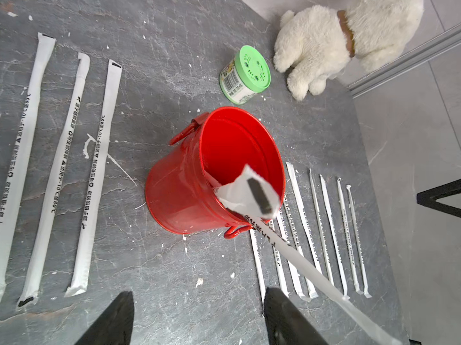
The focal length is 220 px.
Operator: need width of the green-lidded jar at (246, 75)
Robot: approximately 84 millimetres
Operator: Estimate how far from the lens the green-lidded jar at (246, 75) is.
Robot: approximately 309 millimetres
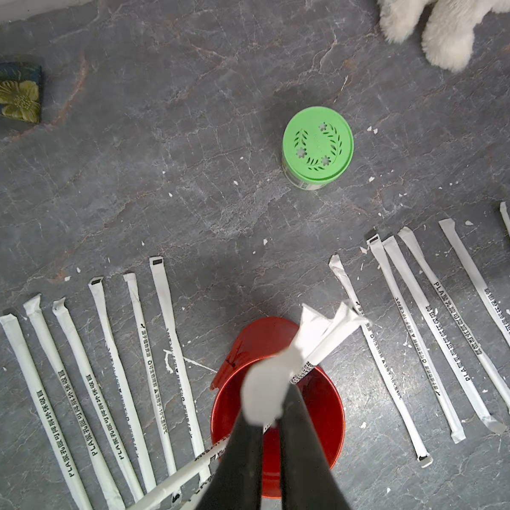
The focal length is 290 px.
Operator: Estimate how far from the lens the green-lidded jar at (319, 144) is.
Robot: approximately 270 millimetres
